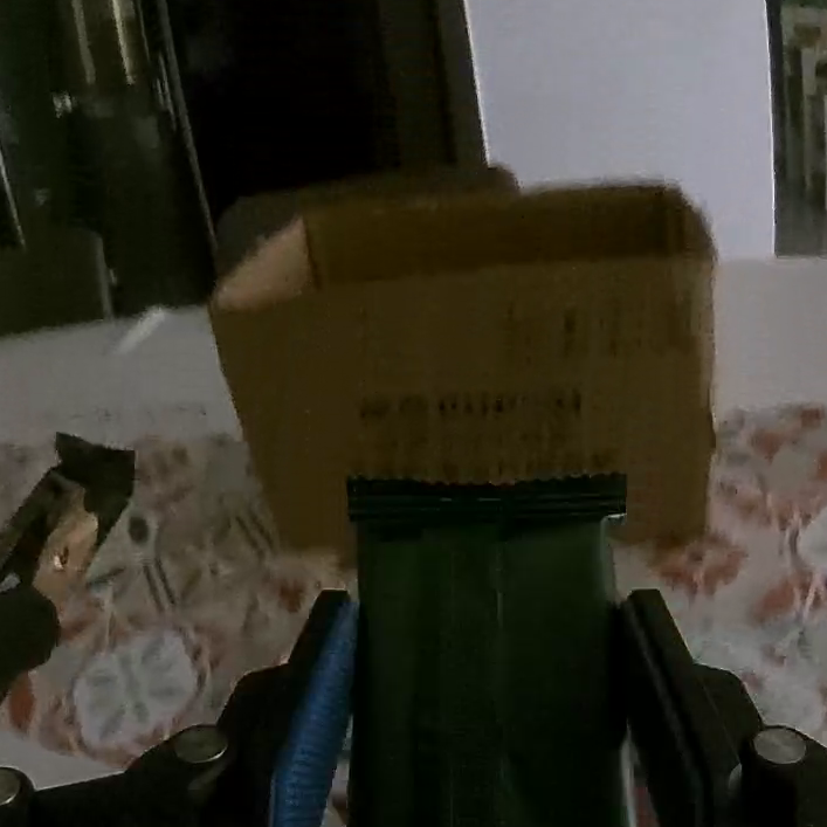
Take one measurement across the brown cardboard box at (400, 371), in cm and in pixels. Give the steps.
Physical size ≈ 22.3 cm
Edges: (227, 378), (711, 359)
Size in pixels = √((711 − 227)² + (378 − 359)²) = 484 px
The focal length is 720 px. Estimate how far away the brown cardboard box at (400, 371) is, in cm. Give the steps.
Depth = focal length × physical size / size in pixels = 720 × 22.3 / 484 = 33.2 cm
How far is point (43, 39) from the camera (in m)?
1.439
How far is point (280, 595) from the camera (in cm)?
35.9
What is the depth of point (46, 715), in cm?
29.1
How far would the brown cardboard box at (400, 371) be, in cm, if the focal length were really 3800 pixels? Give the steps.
Depth = focal length × physical size / size in pixels = 3800 × 22.3 / 484 = 175.1 cm
